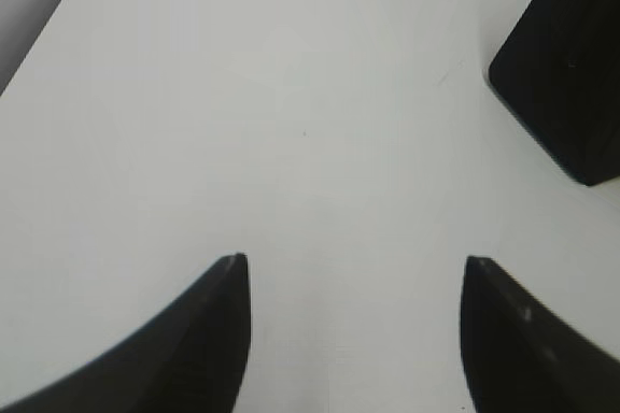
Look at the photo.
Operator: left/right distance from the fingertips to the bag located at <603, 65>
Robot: 19.6 cm to the right
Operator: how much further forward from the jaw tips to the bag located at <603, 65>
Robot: About 31.3 cm
